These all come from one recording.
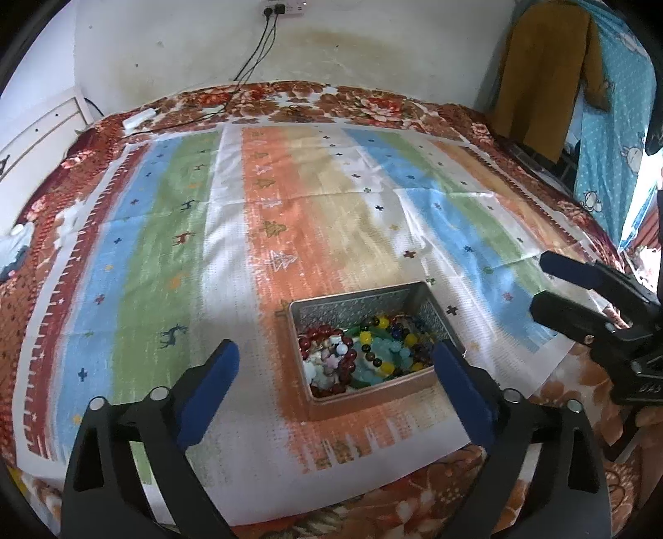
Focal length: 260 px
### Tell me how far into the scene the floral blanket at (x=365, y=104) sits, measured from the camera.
About 87.2cm

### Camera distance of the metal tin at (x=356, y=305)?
About 24.4cm

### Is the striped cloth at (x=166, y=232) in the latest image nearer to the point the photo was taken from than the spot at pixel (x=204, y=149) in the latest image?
Yep

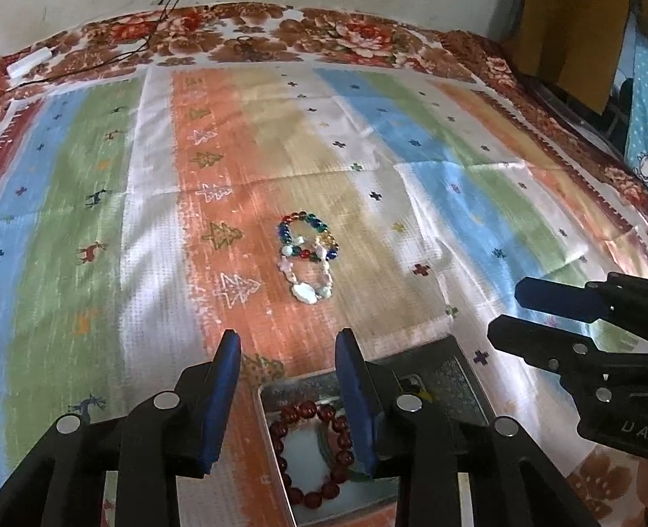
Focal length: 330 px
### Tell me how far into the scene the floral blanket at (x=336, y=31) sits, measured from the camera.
About 81.1cm

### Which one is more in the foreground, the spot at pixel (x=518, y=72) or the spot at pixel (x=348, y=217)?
The spot at pixel (x=348, y=217)

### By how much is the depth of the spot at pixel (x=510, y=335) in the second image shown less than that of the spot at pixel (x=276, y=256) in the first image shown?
20.3cm

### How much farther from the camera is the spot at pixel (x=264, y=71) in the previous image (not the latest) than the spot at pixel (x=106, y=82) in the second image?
26.8cm

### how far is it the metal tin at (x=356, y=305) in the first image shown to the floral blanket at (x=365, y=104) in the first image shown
About 96.2cm

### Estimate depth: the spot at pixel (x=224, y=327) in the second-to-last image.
About 25.1cm

